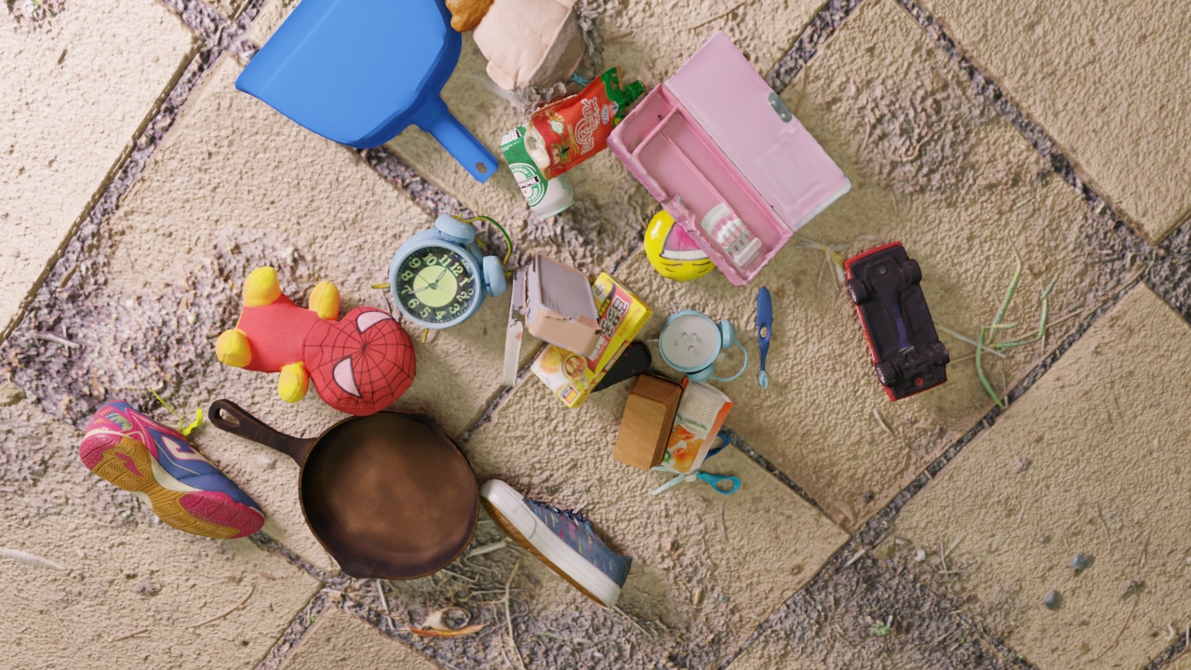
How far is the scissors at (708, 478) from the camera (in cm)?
110.7
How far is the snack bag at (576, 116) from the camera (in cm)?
92.6
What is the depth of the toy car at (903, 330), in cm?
103.3
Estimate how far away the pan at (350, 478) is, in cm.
106.5
